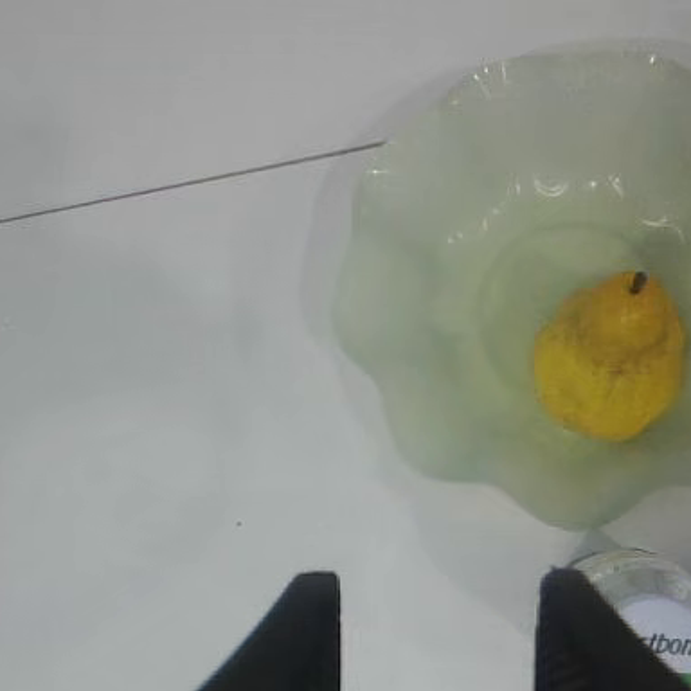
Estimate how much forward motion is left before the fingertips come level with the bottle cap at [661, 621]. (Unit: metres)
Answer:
0.103m.
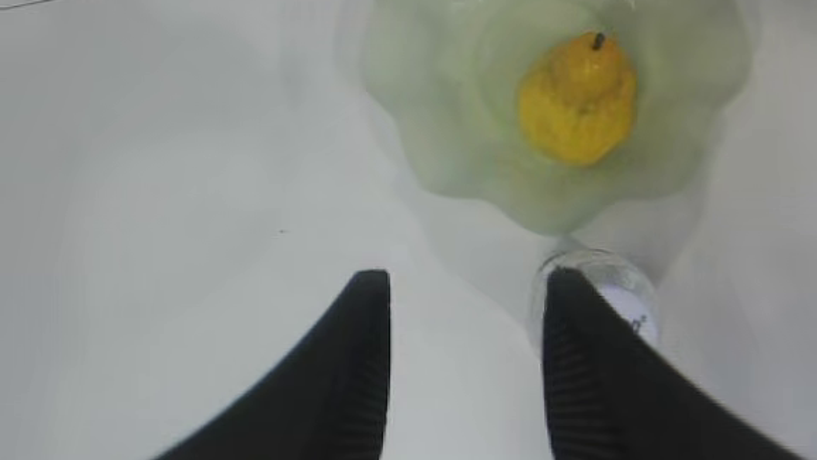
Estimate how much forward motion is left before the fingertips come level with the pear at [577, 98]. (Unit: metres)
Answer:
0.250m.
